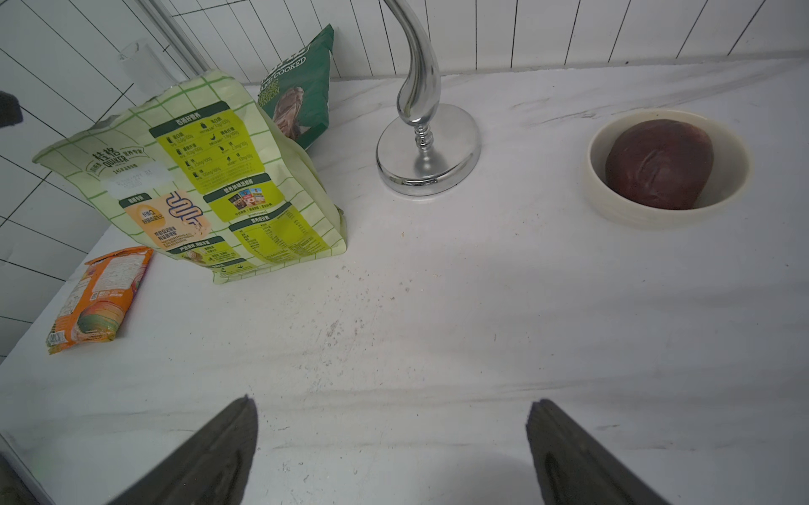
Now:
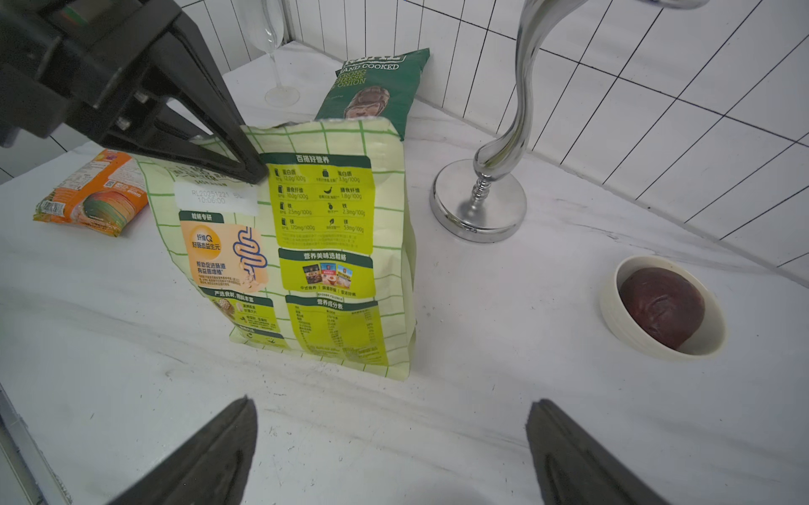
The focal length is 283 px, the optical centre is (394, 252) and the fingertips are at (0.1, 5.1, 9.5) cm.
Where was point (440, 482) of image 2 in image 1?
[462, 459]
